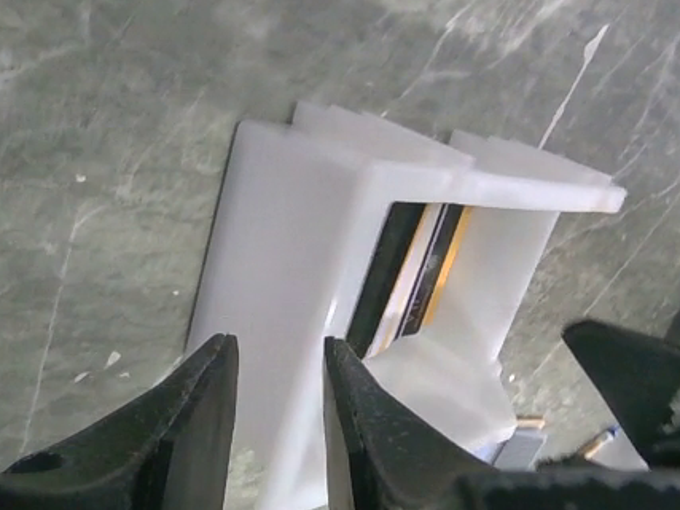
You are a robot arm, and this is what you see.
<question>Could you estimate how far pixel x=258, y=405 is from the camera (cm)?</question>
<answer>19.4 cm</answer>
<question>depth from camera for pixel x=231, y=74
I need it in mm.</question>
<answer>206 mm</answer>
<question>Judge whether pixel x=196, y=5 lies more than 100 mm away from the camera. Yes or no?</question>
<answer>yes</answer>
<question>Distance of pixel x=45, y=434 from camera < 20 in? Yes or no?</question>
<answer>yes</answer>
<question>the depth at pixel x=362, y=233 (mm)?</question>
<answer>164 mm</answer>
